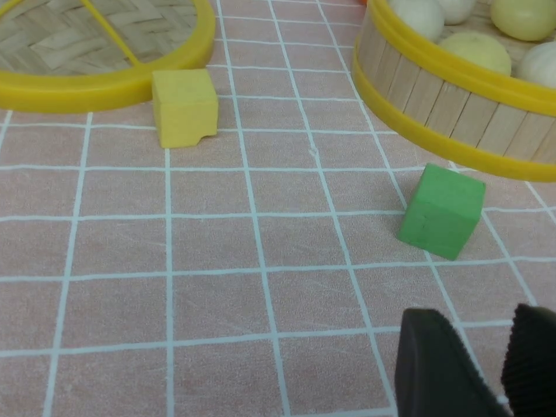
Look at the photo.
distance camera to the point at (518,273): 13 in
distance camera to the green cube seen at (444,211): 12 in
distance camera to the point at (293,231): 13 in
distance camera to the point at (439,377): 3 in
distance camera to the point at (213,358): 10 in
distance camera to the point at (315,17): 21 in
